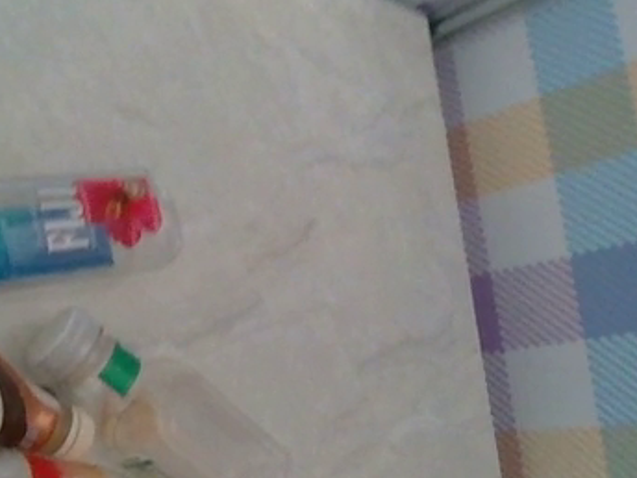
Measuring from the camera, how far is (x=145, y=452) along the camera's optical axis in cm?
37.1

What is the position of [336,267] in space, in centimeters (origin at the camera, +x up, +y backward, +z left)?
(-2.4, -60.3, -1.3)

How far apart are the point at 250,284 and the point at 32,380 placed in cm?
19.6

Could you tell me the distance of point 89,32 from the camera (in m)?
0.465

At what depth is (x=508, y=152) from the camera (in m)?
0.840

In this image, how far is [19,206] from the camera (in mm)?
338

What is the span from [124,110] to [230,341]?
0.170 m

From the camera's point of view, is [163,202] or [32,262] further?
[163,202]

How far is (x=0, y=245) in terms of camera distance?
1.107ft

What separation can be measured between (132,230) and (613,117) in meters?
0.563

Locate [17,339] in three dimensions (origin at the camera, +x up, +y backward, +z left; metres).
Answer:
(-0.054, -0.375, 0.162)

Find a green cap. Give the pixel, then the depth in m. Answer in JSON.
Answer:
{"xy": [121, 369], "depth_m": 0.368}

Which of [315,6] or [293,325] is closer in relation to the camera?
[293,325]

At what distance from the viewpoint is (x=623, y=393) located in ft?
2.431

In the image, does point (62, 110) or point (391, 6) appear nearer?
point (62, 110)

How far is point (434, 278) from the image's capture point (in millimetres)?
719

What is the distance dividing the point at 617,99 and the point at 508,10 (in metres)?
0.157

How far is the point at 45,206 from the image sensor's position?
1.138 ft
